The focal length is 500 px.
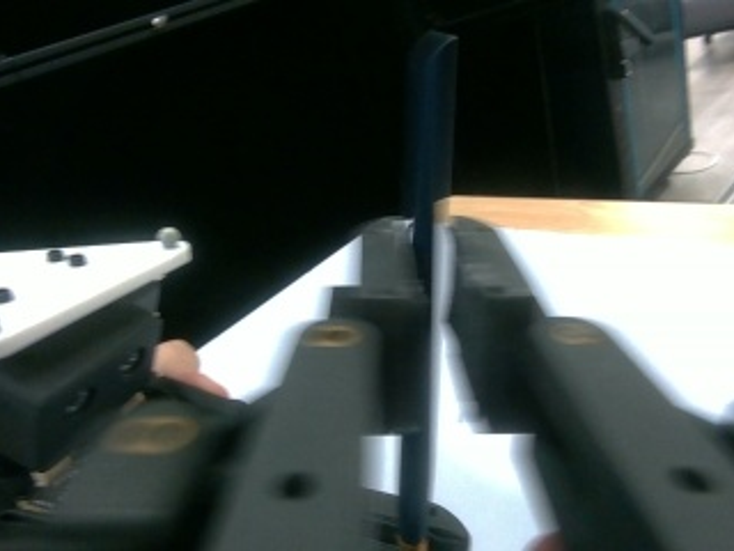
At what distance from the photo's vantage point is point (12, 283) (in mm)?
140

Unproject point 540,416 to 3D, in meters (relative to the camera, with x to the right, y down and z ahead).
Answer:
(0.025, 0.021, 0.072)

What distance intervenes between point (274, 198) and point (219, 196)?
0.144 m

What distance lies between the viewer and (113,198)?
1.047 meters

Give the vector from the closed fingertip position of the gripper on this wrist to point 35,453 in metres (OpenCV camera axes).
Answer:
(-0.098, 0.039, 0.018)

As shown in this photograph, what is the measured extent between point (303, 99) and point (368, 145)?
23.2cm

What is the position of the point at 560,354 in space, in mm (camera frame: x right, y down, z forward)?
(28, 11, 70)

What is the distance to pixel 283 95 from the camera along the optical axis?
125.2 centimetres

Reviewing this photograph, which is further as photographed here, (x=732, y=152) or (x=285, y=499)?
(x=732, y=152)

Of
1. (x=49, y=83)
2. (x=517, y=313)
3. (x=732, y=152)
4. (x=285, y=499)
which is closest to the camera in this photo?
(x=285, y=499)

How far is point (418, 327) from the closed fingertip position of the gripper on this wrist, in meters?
0.031

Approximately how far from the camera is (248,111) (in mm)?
1203

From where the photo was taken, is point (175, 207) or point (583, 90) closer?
point (175, 207)

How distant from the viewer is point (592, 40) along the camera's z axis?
126.4 centimetres

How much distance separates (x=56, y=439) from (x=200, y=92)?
3.685 feet

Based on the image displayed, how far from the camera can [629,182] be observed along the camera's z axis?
1518 millimetres

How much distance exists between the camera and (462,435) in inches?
11.39

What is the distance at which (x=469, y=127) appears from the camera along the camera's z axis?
1457 millimetres

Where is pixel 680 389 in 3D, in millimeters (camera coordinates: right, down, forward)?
(168, 61, 259)

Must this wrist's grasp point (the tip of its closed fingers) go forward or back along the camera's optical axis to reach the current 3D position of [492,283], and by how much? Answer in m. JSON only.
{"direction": "back", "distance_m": 0.029}

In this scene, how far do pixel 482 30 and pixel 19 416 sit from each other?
1397 mm

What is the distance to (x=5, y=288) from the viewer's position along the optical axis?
5.25 inches

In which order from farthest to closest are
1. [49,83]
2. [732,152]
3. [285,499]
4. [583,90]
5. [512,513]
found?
[732,152] → [583,90] → [49,83] → [512,513] → [285,499]

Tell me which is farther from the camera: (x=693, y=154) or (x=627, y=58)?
(x=693, y=154)

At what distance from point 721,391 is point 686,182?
1923 millimetres

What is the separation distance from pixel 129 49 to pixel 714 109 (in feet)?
8.272

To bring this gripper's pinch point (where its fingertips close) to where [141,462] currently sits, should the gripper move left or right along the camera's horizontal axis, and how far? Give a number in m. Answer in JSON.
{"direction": "left", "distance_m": 0.038}
